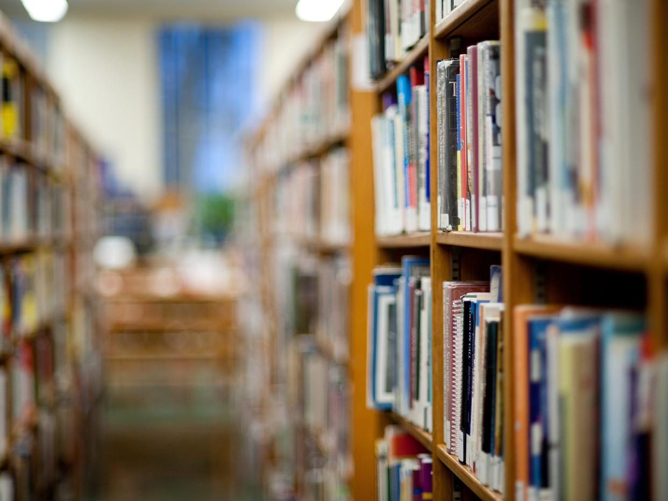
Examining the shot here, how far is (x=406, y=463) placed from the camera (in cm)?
178

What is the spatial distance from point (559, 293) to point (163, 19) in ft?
34.1

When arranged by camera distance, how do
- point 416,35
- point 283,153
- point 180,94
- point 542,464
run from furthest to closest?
point 180,94, point 283,153, point 416,35, point 542,464

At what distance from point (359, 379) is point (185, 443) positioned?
3.66m

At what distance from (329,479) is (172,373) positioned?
5339 millimetres

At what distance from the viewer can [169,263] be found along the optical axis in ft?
29.3

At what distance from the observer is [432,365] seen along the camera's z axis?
5.16ft

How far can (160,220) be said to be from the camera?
31.5 feet

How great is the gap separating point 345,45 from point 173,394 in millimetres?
5417

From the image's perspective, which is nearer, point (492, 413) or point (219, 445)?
point (492, 413)

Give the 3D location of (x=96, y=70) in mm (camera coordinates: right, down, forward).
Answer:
(-3433, -2601, 10523)

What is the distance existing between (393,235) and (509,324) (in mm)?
803

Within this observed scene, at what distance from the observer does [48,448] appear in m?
3.67

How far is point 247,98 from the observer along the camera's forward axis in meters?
11.1

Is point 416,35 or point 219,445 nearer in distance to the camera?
point 416,35

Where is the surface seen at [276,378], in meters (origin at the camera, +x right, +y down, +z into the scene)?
(-0.36, 0.80, 4.57)

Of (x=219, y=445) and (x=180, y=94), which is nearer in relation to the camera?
(x=219, y=445)

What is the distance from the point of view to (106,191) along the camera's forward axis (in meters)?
9.41

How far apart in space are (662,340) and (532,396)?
301mm

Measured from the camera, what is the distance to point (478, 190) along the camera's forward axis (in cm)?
133

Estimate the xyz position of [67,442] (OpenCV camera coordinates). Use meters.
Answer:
(-1.57, 1.13, 4.29)

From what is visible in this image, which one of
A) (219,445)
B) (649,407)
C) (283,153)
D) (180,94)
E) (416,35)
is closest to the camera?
(649,407)

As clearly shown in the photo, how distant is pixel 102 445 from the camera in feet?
18.6
